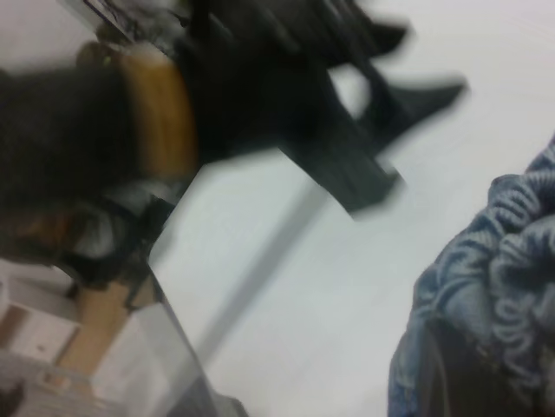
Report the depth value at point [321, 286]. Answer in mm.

Approx. 602 millimeters.

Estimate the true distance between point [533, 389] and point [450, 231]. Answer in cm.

Approx. 40.5 centimeters.

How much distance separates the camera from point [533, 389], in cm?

Approx. 11.2 centimeters.

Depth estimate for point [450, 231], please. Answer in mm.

Approx. 500 millimeters.

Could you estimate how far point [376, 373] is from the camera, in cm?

Approx. 49.4 centimeters.

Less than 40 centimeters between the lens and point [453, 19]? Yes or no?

No.

